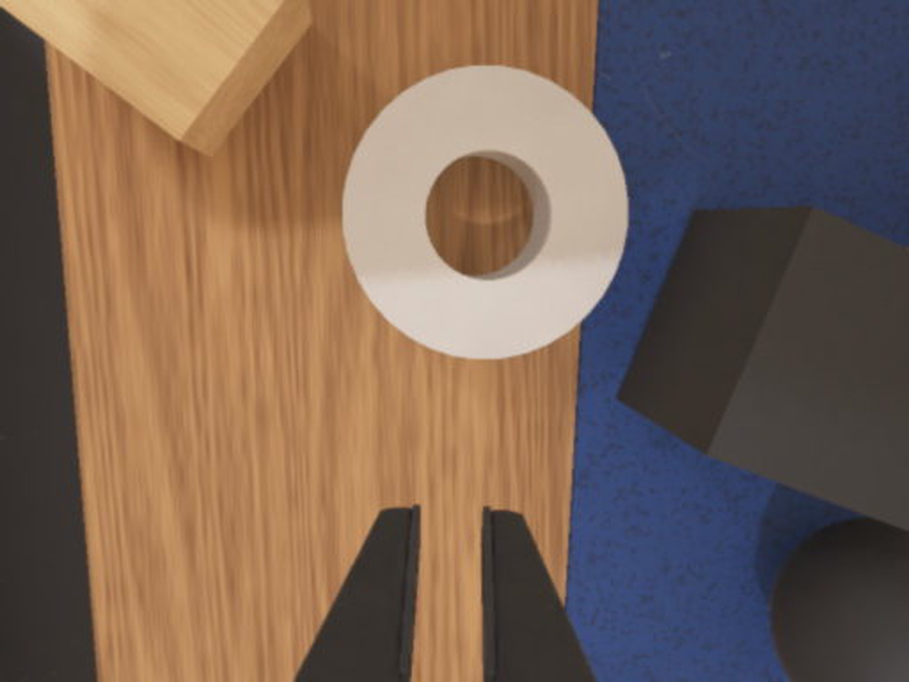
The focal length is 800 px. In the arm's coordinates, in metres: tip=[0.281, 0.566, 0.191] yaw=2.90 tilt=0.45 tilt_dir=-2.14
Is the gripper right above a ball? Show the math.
Ball: at (844, 604)
Going straight down, the gripper lands at: (403, 402)
Offset right in the image: about 0.107 m
Offset up in the image: about -0.043 m
Image right, in the arm's axes = (cos(yaw), sin(yaw)) = (cos(2.90), sin(2.90)) = (-0.971, 0.239)
Image up, in the arm's axes = (-sin(yaw), cos(yaw)) = (-0.239, -0.971)
Move = offset right * image right + offset up * image up = 0.107 * (-0.971, 0.239) + (-0.043) * (-0.239, -0.971) = (-0.094, 0.067) m
New position = tip + move = (0.281, 0.566) + (-0.094, 0.067) = (0.187, 0.633) m
Distance to move = sqrt((-0.094)^2 + 0.067^2) = 0.115 m
Lined up (within 0.02 m)? 0.115 >= 0.02, so no
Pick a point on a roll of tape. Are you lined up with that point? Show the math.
Roll of tape: at (556, 187)
Going straight down, the gripper lands at: (403, 402)
Offset right in the image: about 0.035 m
Offset up in the image: about 0.059 m
Image right, in the arm's axes = (cos(yaw), sin(yaw)) = (cos(2.90), sin(2.90)) = (-0.971, 0.239)
Image up, in the arm's axes = (-sin(yaw), cos(yaw)) = (-0.239, -0.971)
Move = offset right * image right + offset up * image up = 0.035 * (-0.971, 0.239) + 0.059 * (-0.239, -0.971) = (-0.048, -0.049) m
New position = tip + move = (0.281, 0.566) + (-0.048, -0.049) = (0.233, 0.517) m
Distance to move = sqrt((-0.048)^2 + (-0.049)^2) = 0.069 m
Lined up (within 0.02 m)? 0.069 >= 0.02, so no
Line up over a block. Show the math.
Block: at (174, 54)
Going straight down, the gripper lands at: (403, 402)
Offset right in the image: about -0.052 m
Offset up in the image: about 0.082 m
Image right, in the arm's axes = (cos(yaw), sin(yaw)) = (cos(2.90), sin(2.90)) = (-0.971, 0.239)
Image up, in the arm's axes = (-sin(yaw), cos(yaw)) = (-0.239, -0.971)
Move = offset right * image right + offset up * image up = -0.052 * (-0.971, 0.239) + 0.082 * (-0.239, -0.971) = (0.031, -0.092) m
New position = tip + move = (0.281, 0.566) + (0.031, -0.092) = (0.312, 0.474) m
Distance to move = sqrt(0.031^2 + (-0.092)^2) = 0.097 m
Lined up before moving (within 0.02 m)? 0.097 >= 0.02, so no
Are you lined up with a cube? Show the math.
Cube: at (785, 354)
Going straight down, the gripper lands at: (403, 402)
Offset right in the image: about 0.077 m
Offset up in the image: about 0.023 m
Image right, in the arm's axes = (cos(yaw), sin(yaw)) = (cos(2.90), sin(2.90)) = (-0.971, 0.239)
Image up, in the arm's axes = (-sin(yaw), cos(yaw)) = (-0.239, -0.971)
Move = offset right * image right + offset up * image up = 0.077 * (-0.971, 0.239) + 0.023 * (-0.239, -0.971) = (-0.080, -0.004) m
New position = tip + move = (0.281, 0.566) + (-0.080, -0.004) = (0.201, 0.562) m
Distance to move = sqrt((-0.080)^2 + (-0.004)^2) = 0.080 m
Lined up (within 0.02 m)? 0.080 >= 0.02, so no
